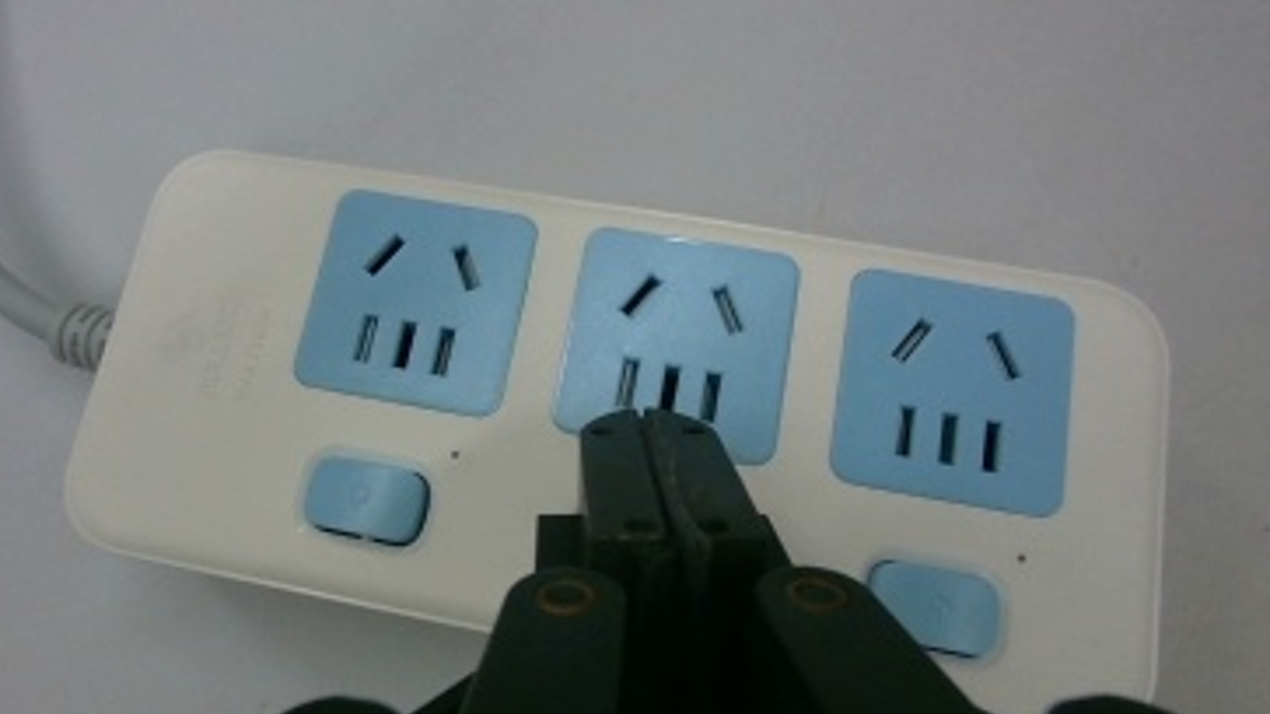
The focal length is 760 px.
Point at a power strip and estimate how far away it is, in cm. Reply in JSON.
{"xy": [383, 330], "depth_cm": 12.0}
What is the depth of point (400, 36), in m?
0.17
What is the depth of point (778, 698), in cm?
6.6
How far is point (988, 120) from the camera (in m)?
0.15
